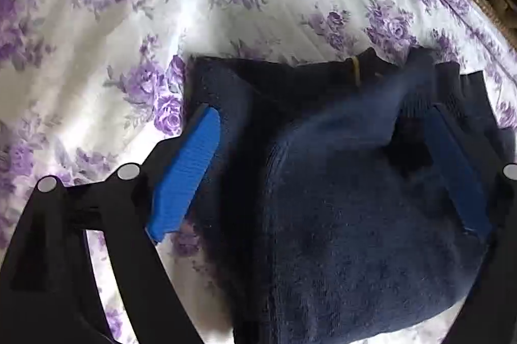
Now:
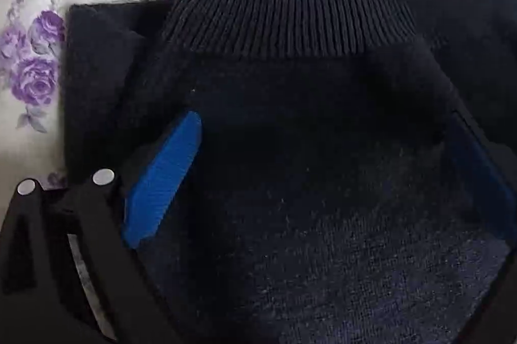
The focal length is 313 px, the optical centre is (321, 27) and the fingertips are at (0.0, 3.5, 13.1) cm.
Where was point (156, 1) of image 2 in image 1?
[246, 59]
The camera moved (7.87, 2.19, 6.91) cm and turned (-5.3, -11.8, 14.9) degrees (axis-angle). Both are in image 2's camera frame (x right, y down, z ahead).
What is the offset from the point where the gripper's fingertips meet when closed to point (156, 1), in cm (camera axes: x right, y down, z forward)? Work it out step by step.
In image 1: (246, 59)
Lens distortion: too large to triangulate
Depth ≈ 13.3 cm
Right of the camera ≈ -7.8 cm
Down from the camera ≈ -1.3 cm
From the fingertips = (right, down, depth) - fingertips = (-7.8, -1.3, 13.3) - (0.0, 3.5, 13.1) = (-7.8, -4.8, 0.2) cm
Would the fingertips close on that exact spot? no
